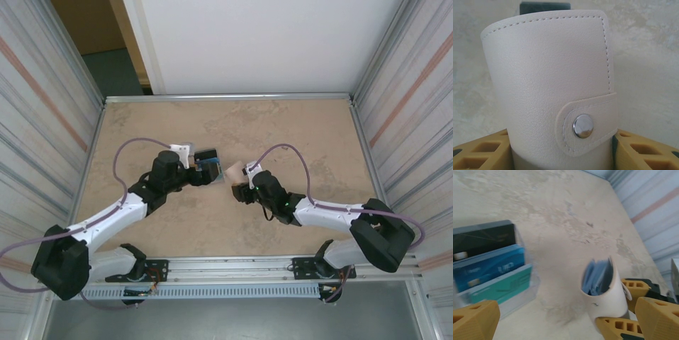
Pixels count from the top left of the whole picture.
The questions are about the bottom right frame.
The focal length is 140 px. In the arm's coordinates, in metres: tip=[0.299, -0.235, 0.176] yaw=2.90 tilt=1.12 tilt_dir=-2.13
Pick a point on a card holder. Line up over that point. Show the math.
Card holder: pixel (608, 294)
Going straight down, the gripper lands at: (507, 324)
Gap right in the image ≈ 0.060 m
Gap up in the image ≈ 0.020 m
Image right, in the arm's axes = (cos(yaw), sin(yaw)) = (cos(2.90), sin(2.90)) = (-0.971, 0.239)
Image up, in the arm's axes = (-sin(yaw), cos(yaw)) = (-0.239, -0.971)
Move = gap right × image right + gap up × image up = 0.060 × (-0.971, 0.239) + 0.020 × (-0.239, -0.971) = (-0.063, -0.005) m
Target = tip + move = (0.299, -0.235) + (-0.063, -0.005) = (0.236, -0.240) m
Distance to move = √((-0.063)² + (-0.005)²) = 0.063 m
Lined up before moving (within 0.02 m)? 0.063 ≥ 0.02, so no
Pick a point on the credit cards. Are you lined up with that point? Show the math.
Credit cards: pixel (488, 265)
Going straight down, the gripper lands at: (507, 324)
Gap right in the image ≈ -0.051 m
Gap up in the image ≈ 0.061 m
Image right, in the arm's axes = (cos(yaw), sin(yaw)) = (cos(2.90), sin(2.90)) = (-0.971, 0.239)
Image up, in the arm's axes = (-sin(yaw), cos(yaw)) = (-0.239, -0.971)
Move = gap right × image right + gap up × image up = -0.051 × (-0.971, 0.239) + 0.061 × (-0.239, -0.971) = (0.035, -0.071) m
Target = tip + move = (0.299, -0.235) + (0.035, -0.071) = (0.334, -0.306) m
Distance to move = √(0.035² + (-0.071)²) = 0.079 m
Lined up (within 0.02 m)? 0.079 ≥ 0.02, so no
